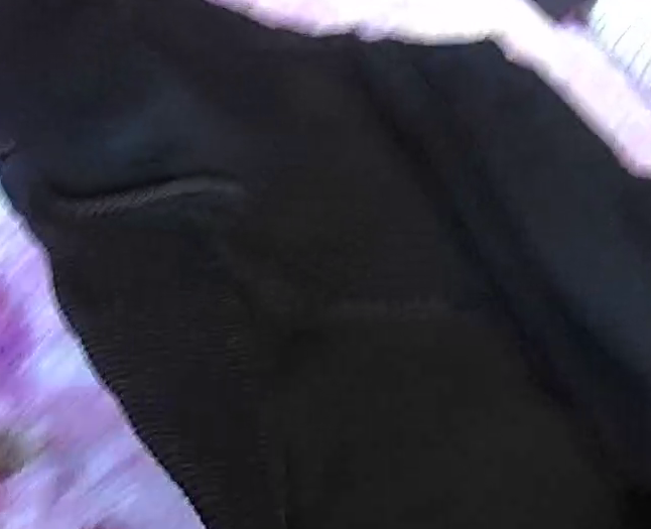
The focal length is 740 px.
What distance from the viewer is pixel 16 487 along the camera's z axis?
0.270 meters

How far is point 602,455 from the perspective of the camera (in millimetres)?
405

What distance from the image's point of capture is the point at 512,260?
44.0 cm

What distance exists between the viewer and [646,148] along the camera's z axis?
2.344 feet

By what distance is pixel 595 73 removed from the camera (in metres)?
0.760

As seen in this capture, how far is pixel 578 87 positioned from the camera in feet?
2.363
